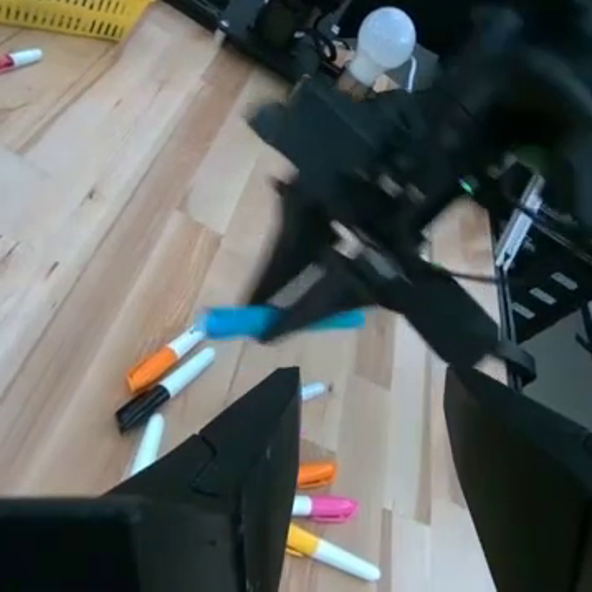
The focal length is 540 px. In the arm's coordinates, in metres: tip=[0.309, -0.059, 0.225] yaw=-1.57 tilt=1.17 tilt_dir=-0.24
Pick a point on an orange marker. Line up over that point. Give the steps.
Orange marker: at (157, 362)
Where the gripper would land: below the picture
Offset right in the picture ≈ -0.017 m
Offset up in the picture ≈ 0.144 m
Picture right, in the arm's axes = (cos(yaw), sin(yaw)) = (cos(-1.57), sin(-1.57)) = (0.001, -1.000)
Picture up, in the arm's axes = (-sin(yaw), cos(yaw)) = (1.000, 0.001)
Move = offset right · picture right + offset up · picture up = -0.017 · (0.001, -1.000) + 0.144 · (1.000, 0.001) = (0.144, 0.017) m
Goal = tip + move = (0.309, -0.059) + (0.144, 0.017) = (0.453, -0.042) m
Distance to move = √(0.144² + 0.017²) = 0.145 m
Lined up before moving (within 0.02 m)? 0.145 ≥ 0.02, so no
